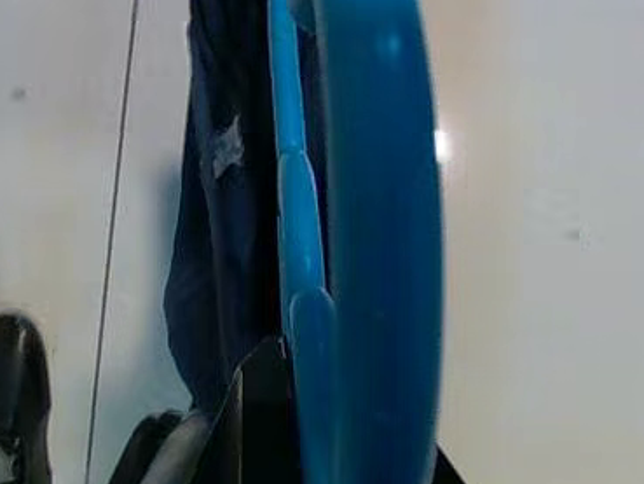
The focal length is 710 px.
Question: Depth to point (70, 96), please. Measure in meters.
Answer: Approx. 0.638m.

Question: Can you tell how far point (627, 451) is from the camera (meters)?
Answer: Approx. 0.676m.

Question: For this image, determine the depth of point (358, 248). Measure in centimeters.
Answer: Approx. 6.0cm.

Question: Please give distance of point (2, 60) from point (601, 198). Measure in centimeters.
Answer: Approx. 57.1cm.

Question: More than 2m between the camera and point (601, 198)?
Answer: No.

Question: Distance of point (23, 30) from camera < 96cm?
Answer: Yes.

